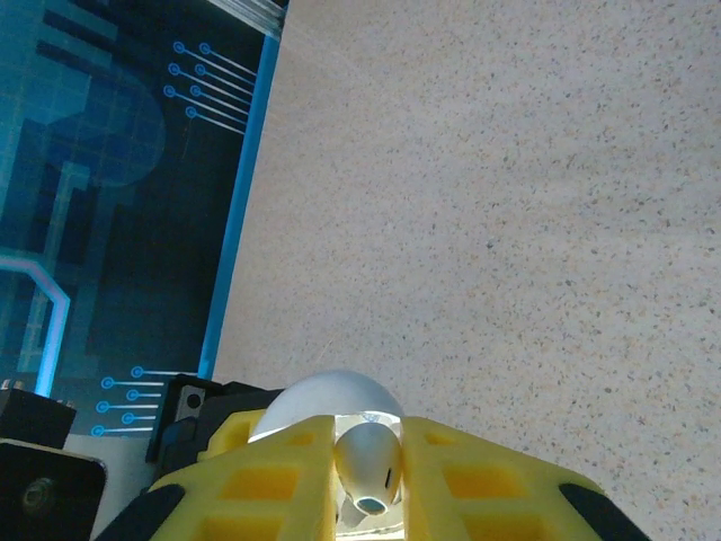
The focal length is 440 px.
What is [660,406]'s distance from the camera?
0.253 m

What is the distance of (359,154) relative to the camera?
50.9 centimetres

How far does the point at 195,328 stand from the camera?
2.474ft

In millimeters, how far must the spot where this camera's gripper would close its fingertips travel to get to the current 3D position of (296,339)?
452

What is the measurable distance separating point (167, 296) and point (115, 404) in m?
0.181

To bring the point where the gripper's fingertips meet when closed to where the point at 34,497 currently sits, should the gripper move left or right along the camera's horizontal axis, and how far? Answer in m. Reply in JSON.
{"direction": "left", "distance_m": 0.089}

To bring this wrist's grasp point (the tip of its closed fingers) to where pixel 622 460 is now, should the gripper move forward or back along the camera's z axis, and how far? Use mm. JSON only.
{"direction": "forward", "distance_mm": 169}

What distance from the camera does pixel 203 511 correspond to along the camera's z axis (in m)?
0.058

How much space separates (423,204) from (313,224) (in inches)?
6.98

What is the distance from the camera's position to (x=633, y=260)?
278 mm

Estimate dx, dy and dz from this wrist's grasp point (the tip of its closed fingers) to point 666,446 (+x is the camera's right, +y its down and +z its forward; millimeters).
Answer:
(171, 63, 155)

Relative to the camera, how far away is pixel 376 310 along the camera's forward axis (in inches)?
17.40

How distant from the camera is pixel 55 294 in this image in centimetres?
62.0

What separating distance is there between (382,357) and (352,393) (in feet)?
1.048

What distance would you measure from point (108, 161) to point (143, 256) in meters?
0.149

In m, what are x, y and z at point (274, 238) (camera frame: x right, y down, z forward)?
(-0.124, -0.052, 0.623)

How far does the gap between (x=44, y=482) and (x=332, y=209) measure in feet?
1.430

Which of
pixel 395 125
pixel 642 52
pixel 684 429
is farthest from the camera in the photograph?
pixel 395 125

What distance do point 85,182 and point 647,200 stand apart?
690 millimetres

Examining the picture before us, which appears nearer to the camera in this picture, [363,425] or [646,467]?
[363,425]

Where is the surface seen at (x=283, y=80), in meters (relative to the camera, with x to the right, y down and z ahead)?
(-0.124, -0.307, 0.693)

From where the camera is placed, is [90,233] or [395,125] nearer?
[395,125]

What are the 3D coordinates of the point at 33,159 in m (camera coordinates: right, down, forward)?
(-0.448, -0.158, 0.595)

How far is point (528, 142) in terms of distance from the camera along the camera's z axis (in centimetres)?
34.8

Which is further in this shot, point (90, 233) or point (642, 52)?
point (90, 233)

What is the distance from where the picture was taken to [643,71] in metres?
0.293

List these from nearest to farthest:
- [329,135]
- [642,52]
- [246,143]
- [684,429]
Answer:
[684,429], [642,52], [329,135], [246,143]
